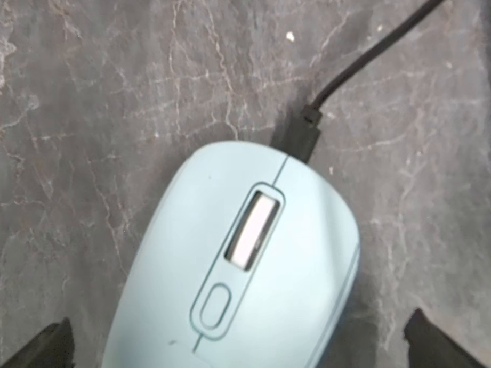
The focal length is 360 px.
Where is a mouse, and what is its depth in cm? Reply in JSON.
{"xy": [230, 276], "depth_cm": 9.2}
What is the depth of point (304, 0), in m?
0.12
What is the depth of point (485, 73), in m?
0.11
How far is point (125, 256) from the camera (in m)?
0.14
